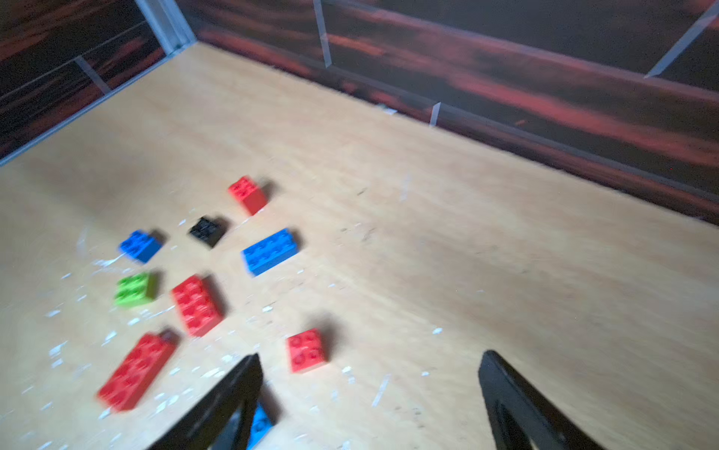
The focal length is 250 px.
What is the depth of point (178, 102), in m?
0.51
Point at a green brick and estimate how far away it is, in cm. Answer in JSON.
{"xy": [136, 293], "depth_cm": 30.7}
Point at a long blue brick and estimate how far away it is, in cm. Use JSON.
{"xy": [273, 249], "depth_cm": 32.5}
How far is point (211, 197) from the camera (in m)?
0.39
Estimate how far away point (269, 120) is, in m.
0.48
